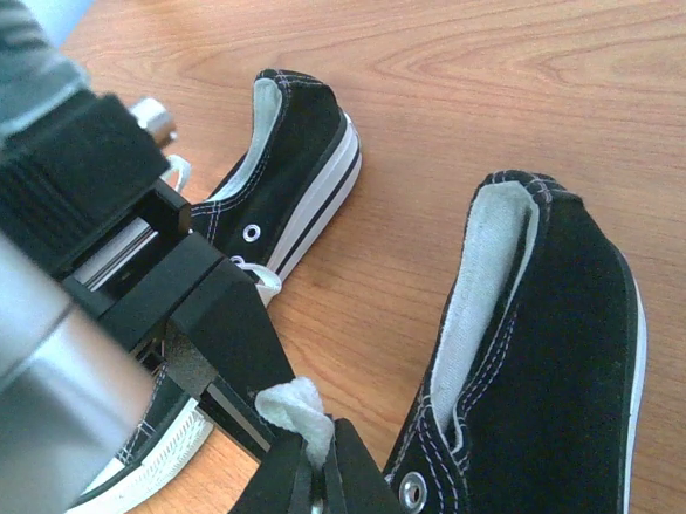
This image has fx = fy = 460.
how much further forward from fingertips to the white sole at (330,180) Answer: Roughly 16.3 cm
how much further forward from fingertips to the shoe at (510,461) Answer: Roughly 2.5 cm
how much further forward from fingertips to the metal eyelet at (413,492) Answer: Roughly 1.0 cm
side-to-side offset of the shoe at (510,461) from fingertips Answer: Right 5.6 cm
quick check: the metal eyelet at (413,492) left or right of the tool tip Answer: Right
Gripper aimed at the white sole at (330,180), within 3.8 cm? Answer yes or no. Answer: Yes
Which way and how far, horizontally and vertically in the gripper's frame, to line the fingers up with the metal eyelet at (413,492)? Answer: Right 2.5 cm and down 2.7 cm
